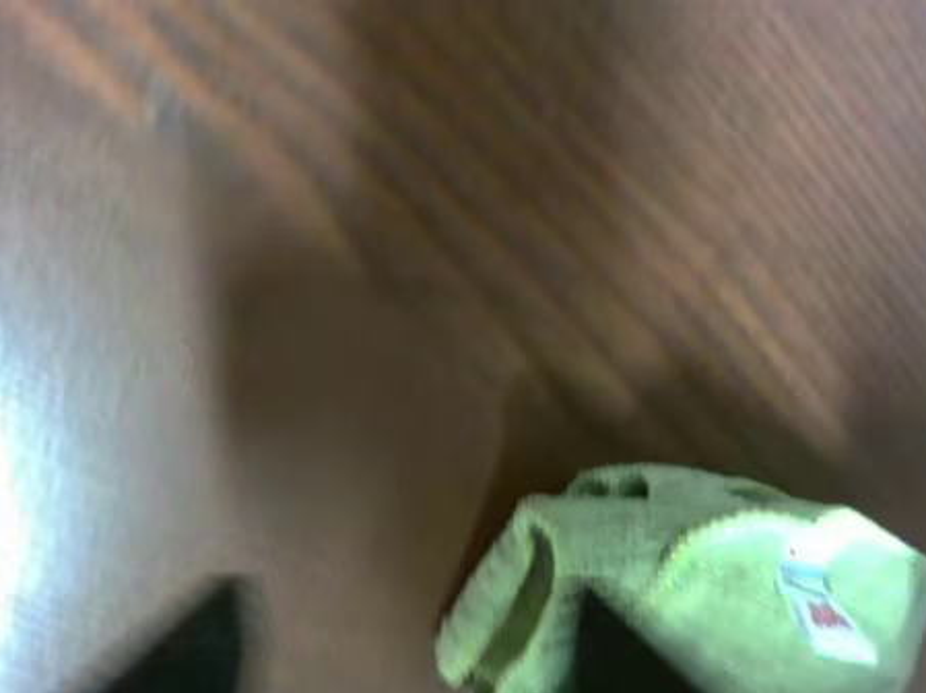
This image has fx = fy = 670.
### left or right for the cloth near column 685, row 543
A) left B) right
B)

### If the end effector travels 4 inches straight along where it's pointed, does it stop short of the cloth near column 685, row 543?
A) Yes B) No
B)

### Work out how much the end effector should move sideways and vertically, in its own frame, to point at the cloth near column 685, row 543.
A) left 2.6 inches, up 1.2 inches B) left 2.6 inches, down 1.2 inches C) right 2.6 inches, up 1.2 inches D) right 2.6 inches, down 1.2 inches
D)

